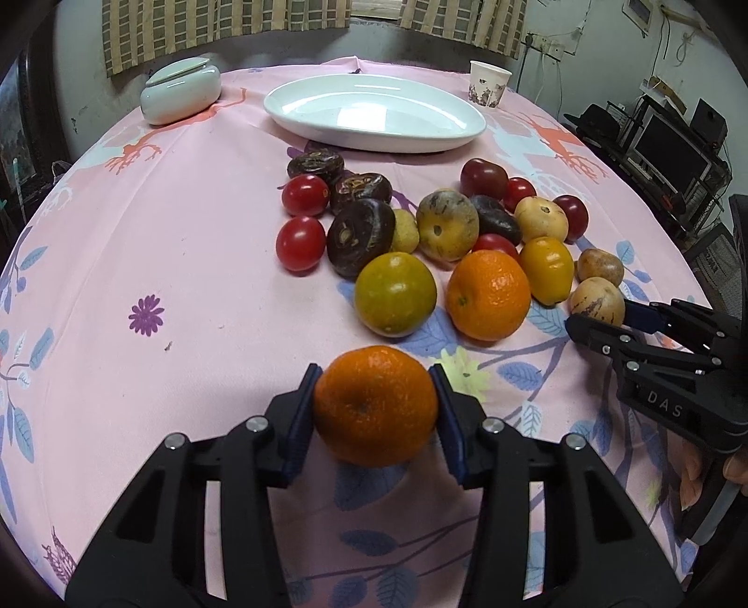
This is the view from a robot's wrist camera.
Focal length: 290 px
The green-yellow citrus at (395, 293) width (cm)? 3.8 centimeters
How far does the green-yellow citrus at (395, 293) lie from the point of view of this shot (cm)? 11.9 centimeters
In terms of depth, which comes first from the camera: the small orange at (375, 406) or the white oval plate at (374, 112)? The small orange
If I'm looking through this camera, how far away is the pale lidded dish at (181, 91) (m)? 0.257 meters
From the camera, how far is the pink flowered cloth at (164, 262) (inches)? 5.9 inches
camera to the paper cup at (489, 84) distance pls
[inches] 13.4 inches
